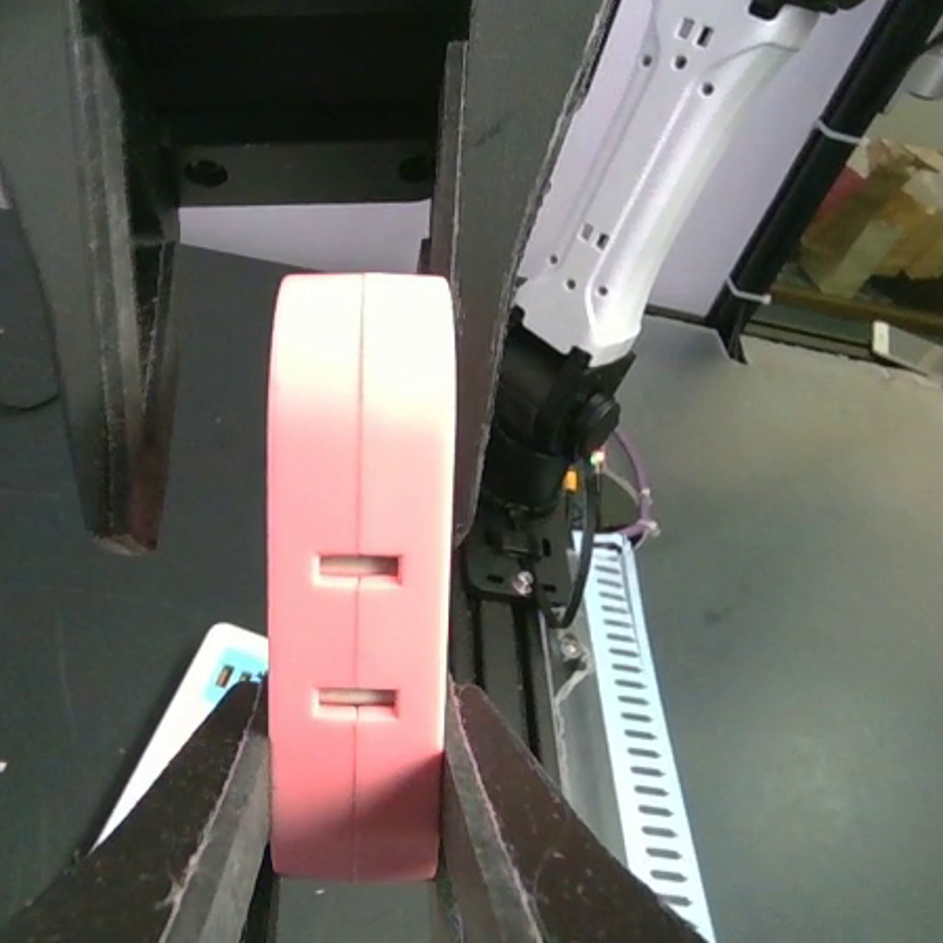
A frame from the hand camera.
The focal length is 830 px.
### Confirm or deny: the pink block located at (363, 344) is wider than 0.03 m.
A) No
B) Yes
A)

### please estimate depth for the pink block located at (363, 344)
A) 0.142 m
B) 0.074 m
B)

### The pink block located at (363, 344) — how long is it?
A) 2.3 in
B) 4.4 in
A)

